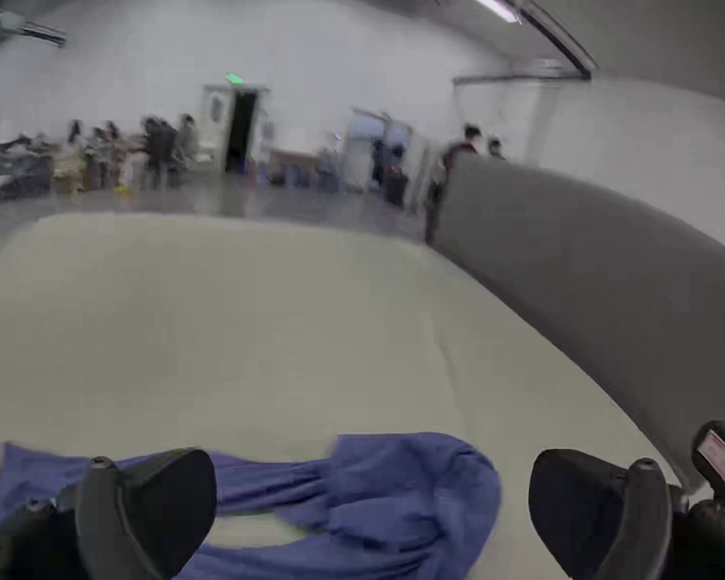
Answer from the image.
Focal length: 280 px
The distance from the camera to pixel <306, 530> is 0.2 metres.
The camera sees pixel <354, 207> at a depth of 5.3 metres.
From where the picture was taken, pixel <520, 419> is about 0.4 metres away.
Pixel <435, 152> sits 6.1 metres from the camera.
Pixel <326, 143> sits 6.3 metres from the camera.
